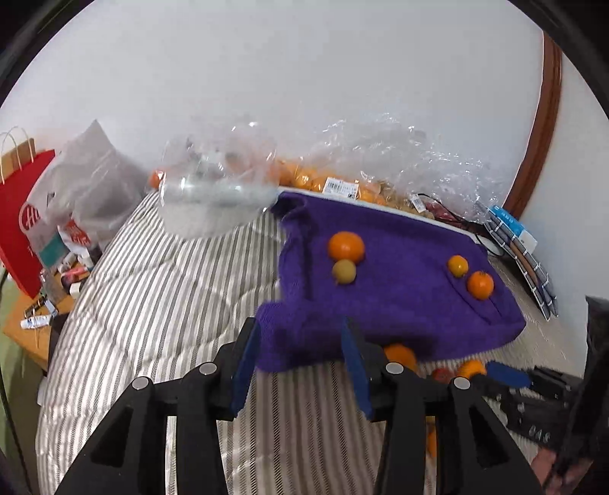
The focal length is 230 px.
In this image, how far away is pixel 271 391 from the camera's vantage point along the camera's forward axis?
0.153 metres

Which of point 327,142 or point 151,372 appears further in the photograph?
point 327,142

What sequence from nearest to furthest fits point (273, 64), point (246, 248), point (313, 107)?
point (246, 248)
point (273, 64)
point (313, 107)

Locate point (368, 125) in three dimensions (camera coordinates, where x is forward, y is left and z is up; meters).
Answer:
(0.394, -0.134, 0.275)

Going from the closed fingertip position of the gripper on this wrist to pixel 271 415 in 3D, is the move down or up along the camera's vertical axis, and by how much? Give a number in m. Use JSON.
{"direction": "down", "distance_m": 0.072}

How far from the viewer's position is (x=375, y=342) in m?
0.168

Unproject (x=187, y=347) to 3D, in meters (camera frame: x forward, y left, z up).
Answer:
(0.163, 0.090, -0.067)

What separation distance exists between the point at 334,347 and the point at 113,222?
433 mm

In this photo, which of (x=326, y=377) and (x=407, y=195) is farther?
(x=407, y=195)

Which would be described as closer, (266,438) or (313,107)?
(266,438)

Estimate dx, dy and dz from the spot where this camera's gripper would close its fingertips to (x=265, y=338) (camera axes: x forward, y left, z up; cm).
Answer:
(2.4, 2.4, -1.7)

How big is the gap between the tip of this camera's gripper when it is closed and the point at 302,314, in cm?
3.2

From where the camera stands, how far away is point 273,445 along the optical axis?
122 millimetres

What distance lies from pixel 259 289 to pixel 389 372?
0.551 feet

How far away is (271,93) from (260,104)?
0.030m

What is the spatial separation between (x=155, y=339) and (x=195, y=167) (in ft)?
0.618

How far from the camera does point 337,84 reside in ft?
1.121

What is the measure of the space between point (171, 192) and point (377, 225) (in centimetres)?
27.2

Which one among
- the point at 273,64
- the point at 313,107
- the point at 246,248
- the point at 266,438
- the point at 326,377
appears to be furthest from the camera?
the point at 313,107

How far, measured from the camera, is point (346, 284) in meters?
0.244

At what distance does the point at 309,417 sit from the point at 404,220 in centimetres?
30.1

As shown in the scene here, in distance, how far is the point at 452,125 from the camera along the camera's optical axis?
39.5 cm

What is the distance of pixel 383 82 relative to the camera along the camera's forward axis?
0.339m

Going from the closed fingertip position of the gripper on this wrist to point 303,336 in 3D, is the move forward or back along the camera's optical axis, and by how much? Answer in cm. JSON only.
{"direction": "forward", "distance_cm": 2.5}

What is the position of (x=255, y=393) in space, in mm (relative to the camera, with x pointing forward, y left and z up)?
(150, 33, -94)

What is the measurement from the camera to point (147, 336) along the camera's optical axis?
15.9 cm

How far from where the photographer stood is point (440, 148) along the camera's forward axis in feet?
1.418
